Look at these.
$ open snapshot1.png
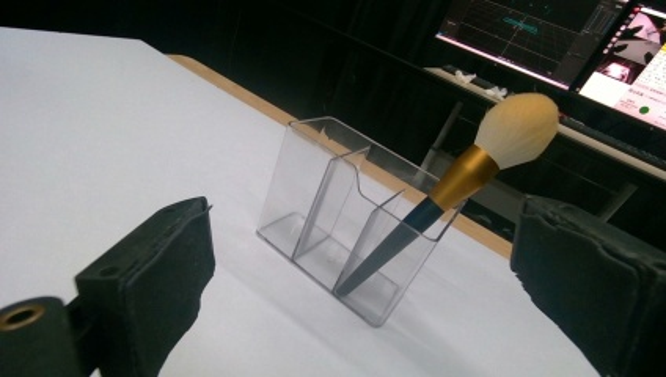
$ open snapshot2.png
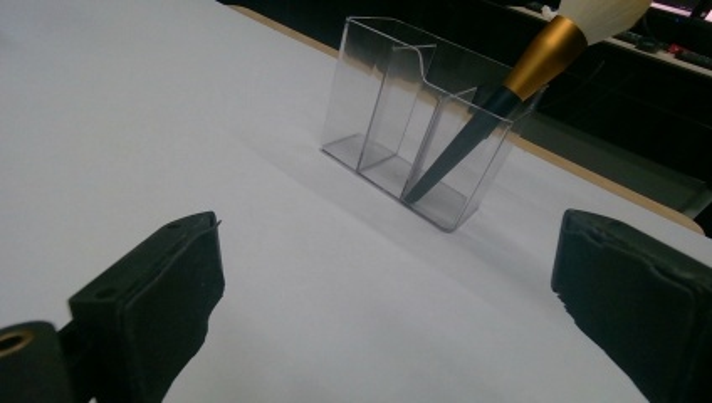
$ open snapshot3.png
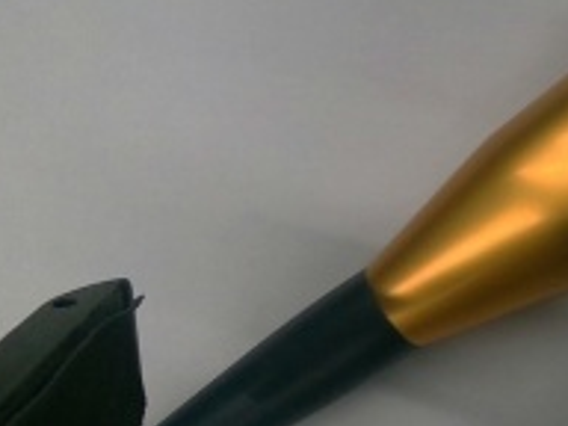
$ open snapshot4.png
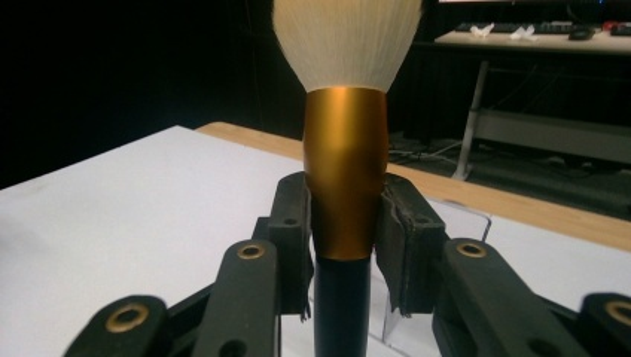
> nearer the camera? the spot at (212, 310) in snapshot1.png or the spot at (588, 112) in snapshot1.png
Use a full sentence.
Comparing how far the spot at (212, 310) in snapshot1.png and the spot at (588, 112) in snapshot1.png are from the camera, the nearer is the spot at (212, 310) in snapshot1.png.
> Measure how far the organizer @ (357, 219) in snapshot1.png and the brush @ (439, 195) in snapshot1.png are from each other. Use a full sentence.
Measured point to point, the organizer @ (357, 219) in snapshot1.png and the brush @ (439, 195) in snapshot1.png are 59 mm apart.
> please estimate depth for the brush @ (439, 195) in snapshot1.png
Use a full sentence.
From where the picture was taken, the brush @ (439, 195) in snapshot1.png is about 235 mm away.
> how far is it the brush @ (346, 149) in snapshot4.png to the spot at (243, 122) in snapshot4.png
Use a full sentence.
A string stretched from the brush @ (346, 149) in snapshot4.png to the spot at (243, 122) in snapshot4.png would measure 1625 mm.
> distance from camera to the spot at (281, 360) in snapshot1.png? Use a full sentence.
The distance between the lens and the spot at (281, 360) in snapshot1.png is 203 mm.
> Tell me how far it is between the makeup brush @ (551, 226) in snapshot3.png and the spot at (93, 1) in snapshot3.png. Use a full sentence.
Taking depth into account, the makeup brush @ (551, 226) in snapshot3.png and the spot at (93, 1) in snapshot3.png are 122 mm apart.
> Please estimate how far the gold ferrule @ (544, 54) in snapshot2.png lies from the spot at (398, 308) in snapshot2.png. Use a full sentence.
The Euclidean distance from the gold ferrule @ (544, 54) in snapshot2.png to the spot at (398, 308) in snapshot2.png measures 169 mm.
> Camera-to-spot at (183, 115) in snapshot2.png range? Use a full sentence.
The depth of the spot at (183, 115) in snapshot2.png is 289 mm.
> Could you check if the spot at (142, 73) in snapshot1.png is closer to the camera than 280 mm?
nope
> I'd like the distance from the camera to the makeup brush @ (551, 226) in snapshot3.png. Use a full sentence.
Relative to the camera, the makeup brush @ (551, 226) in snapshot3.png sits at a depth of 94 mm.
